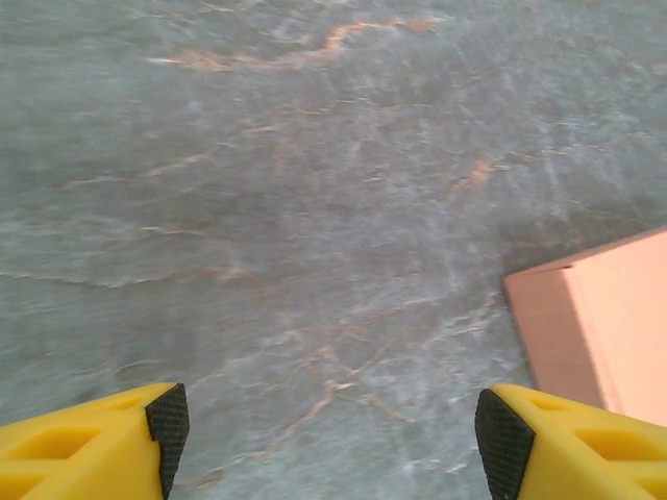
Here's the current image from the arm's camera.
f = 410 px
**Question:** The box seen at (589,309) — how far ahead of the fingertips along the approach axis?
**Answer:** About 96 mm.

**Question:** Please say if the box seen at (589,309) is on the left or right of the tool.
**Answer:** Right.

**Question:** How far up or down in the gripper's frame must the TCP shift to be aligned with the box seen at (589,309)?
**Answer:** Down by 39 mm.

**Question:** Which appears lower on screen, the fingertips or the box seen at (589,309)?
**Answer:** The fingertips.

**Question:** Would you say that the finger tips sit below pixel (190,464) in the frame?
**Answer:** No.

